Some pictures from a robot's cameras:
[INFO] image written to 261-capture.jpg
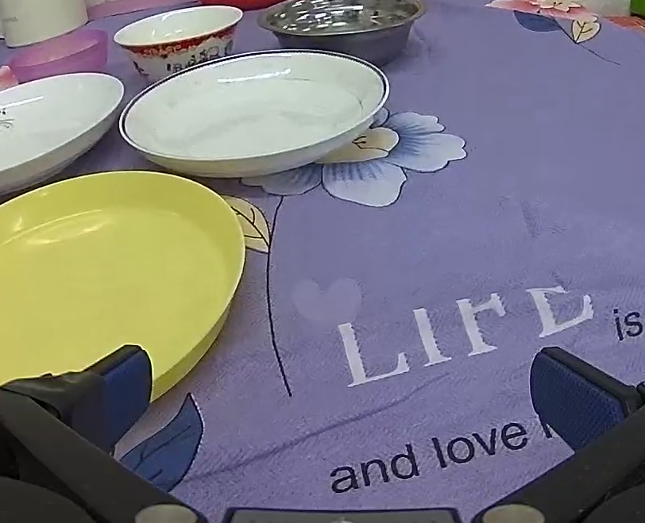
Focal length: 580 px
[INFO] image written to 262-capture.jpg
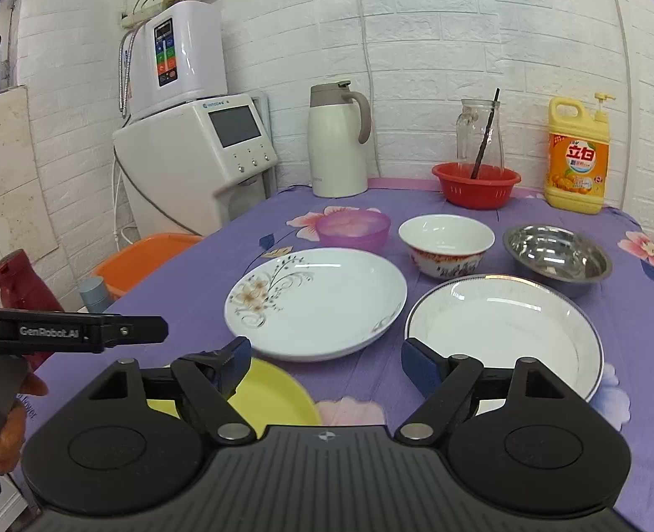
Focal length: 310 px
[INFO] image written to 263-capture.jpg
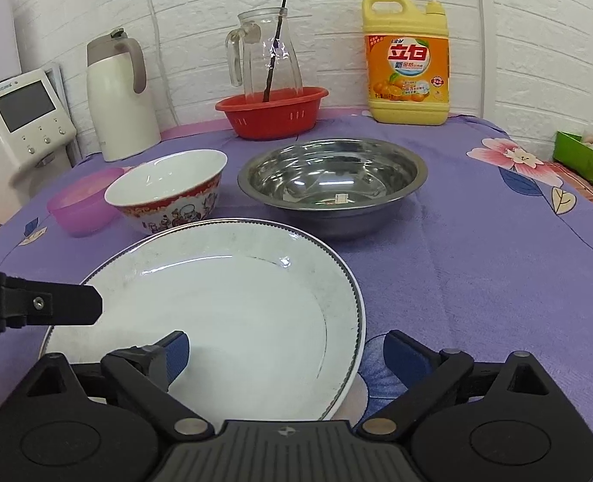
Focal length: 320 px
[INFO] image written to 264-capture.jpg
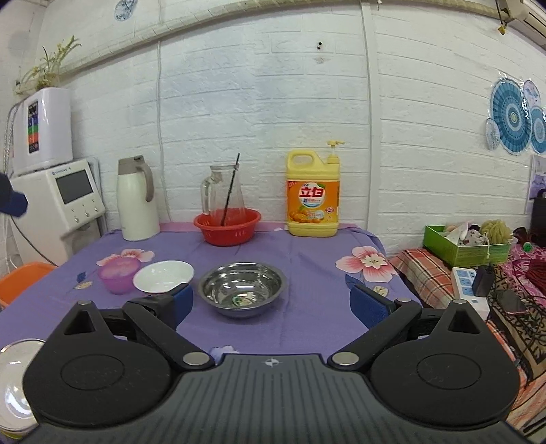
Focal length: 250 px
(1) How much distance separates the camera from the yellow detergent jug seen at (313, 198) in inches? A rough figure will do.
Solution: 26 in
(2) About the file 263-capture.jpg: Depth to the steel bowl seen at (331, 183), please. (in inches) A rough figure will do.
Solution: 11 in
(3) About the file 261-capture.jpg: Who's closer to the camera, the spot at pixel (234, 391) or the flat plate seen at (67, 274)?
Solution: The spot at pixel (234, 391)
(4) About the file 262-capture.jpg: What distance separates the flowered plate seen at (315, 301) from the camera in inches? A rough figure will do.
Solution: 13 in
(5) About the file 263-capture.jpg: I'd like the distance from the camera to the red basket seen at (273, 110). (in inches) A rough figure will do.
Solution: 17 in
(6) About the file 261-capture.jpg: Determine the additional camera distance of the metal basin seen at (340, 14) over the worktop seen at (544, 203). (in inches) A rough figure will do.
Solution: 9 in
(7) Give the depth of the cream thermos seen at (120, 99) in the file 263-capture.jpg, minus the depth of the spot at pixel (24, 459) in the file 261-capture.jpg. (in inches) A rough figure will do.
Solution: 16 in
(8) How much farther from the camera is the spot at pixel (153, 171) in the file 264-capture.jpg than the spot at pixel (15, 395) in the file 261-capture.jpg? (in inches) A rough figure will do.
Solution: 28 in
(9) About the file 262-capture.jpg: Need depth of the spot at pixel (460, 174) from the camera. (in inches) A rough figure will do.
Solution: 22 in
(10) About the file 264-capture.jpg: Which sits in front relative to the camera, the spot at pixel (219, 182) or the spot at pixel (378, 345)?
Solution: The spot at pixel (378, 345)
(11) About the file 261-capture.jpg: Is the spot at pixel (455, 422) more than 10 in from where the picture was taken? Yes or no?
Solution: No
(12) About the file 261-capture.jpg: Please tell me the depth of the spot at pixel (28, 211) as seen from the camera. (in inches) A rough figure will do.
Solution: 12 in
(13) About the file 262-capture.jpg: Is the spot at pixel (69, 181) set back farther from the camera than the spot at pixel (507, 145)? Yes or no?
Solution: Yes
